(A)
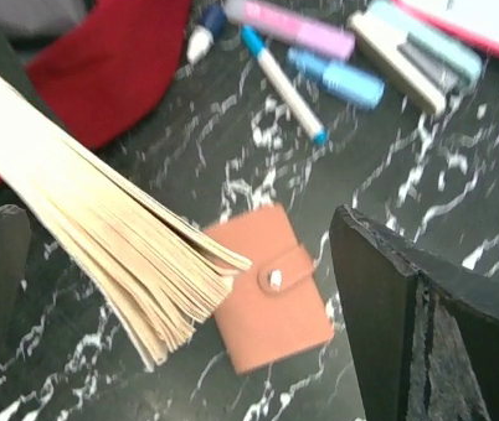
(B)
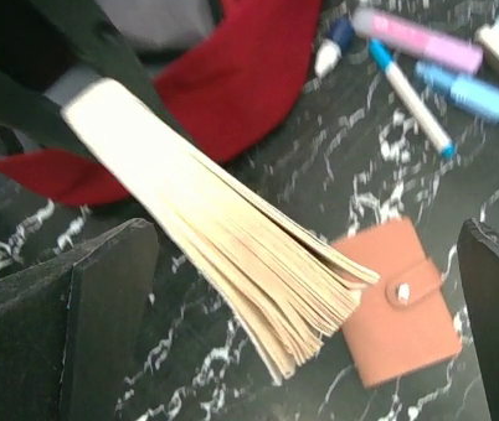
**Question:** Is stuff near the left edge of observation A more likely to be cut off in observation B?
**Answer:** no

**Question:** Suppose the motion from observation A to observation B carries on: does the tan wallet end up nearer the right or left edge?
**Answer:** right

